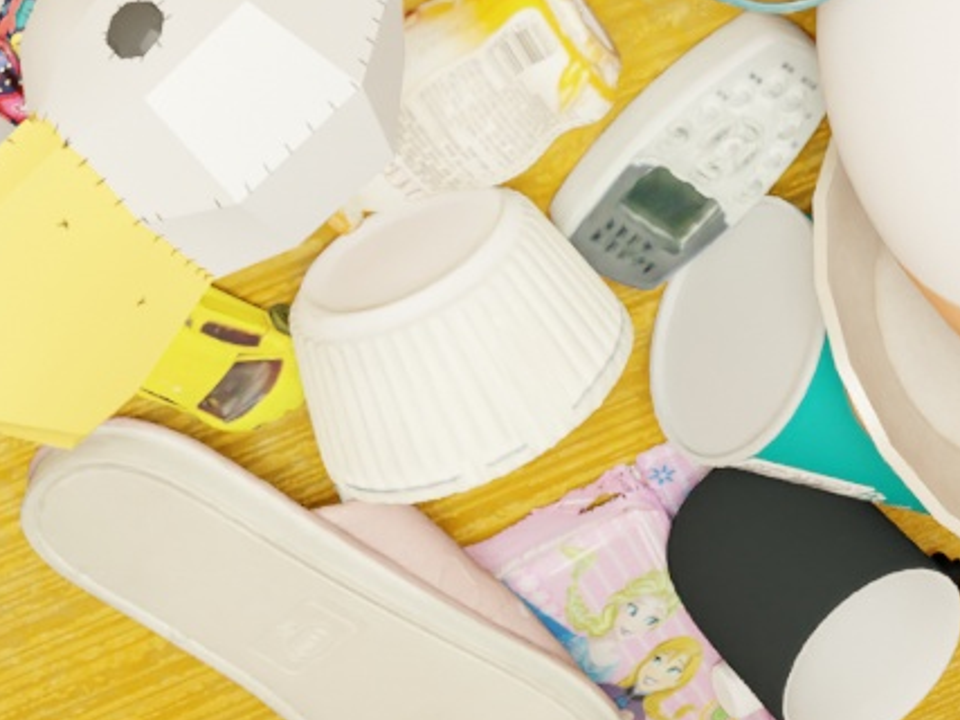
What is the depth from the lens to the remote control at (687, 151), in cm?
73.6
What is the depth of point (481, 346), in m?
0.664
